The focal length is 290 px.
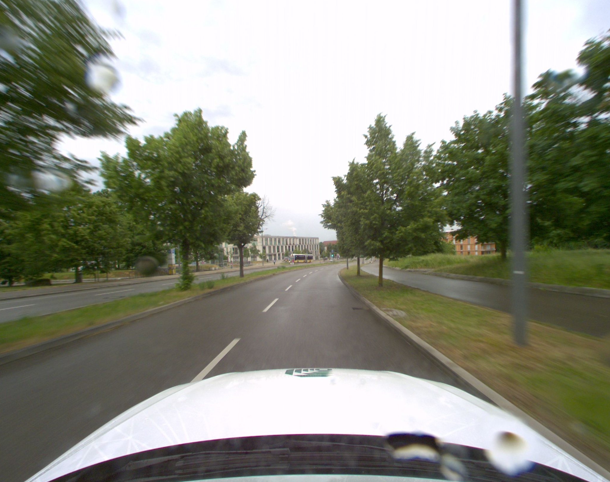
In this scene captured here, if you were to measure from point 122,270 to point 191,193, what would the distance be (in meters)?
35.0

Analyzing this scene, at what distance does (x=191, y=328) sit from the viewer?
648 cm

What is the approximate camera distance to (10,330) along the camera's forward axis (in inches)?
231

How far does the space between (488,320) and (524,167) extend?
3.30 metres

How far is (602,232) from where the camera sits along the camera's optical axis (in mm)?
18545

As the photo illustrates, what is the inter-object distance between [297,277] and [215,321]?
17.4 m

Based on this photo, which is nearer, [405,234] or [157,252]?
[405,234]

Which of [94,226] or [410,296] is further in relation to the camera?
[94,226]

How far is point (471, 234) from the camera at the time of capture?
16867 millimetres

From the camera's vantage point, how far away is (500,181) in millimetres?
13610

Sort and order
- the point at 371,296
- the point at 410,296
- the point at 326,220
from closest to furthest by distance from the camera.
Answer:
the point at 410,296 → the point at 371,296 → the point at 326,220

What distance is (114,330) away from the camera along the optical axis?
6387 mm

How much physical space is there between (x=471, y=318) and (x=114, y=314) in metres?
8.82

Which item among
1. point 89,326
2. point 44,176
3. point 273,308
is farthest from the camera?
point 273,308

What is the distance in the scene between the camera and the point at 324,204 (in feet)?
75.8

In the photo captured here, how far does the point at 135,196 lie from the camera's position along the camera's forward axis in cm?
1212

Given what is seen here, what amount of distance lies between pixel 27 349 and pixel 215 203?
9.45 metres

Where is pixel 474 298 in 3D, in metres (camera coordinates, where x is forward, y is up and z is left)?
(8.83, -1.79, -5.28)

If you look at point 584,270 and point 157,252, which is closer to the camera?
point 584,270

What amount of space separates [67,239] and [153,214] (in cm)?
1564

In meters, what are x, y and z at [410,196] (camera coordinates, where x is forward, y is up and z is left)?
(11.30, 1.69, -4.11)

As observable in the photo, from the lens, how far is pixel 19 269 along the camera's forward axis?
2534 centimetres

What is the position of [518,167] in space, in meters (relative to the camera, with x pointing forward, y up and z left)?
(4.30, 1.05, -3.14)
